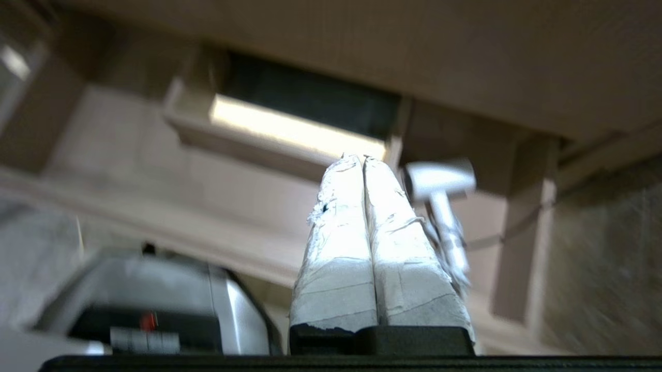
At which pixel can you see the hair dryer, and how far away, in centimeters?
[440, 180], 59.0 centimeters

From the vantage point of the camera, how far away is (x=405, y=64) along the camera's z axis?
1.485ft

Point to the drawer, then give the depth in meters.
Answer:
(130, 144), 0.655 meters

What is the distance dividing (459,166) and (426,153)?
0.280 feet

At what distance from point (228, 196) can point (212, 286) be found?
0.548 feet

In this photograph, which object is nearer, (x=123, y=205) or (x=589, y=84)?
(x=589, y=84)

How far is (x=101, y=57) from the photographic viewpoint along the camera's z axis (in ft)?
2.240

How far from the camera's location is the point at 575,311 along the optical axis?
1.872 ft

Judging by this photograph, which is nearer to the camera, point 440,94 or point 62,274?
point 440,94

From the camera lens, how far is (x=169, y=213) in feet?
2.045

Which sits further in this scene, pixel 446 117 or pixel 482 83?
pixel 446 117

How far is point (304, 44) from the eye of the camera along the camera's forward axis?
18.52 inches

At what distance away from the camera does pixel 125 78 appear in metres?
0.692

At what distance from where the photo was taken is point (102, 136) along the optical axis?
0.659 m

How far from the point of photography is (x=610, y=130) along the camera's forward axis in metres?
0.468

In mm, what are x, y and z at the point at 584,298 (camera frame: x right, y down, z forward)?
(429, 189, 559)

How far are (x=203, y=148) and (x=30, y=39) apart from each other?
38.8 centimetres

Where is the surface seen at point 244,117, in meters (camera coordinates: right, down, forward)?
(-0.180, -0.145, 0.693)

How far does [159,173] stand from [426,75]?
20.25 inches
